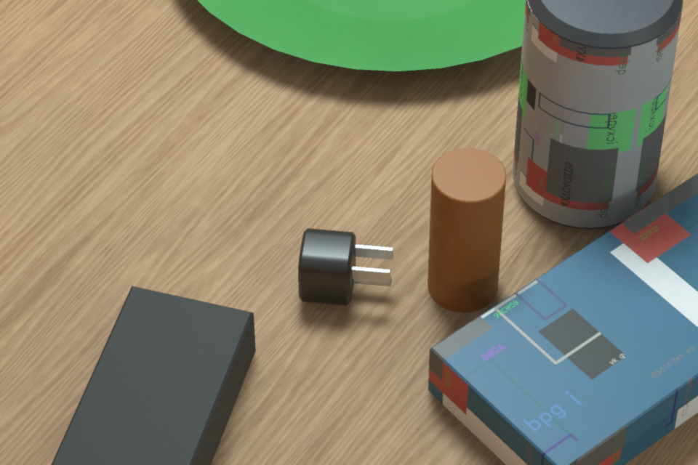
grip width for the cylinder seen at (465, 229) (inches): 1.2
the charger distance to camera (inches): 37.7
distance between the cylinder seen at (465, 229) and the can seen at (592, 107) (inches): 3.0
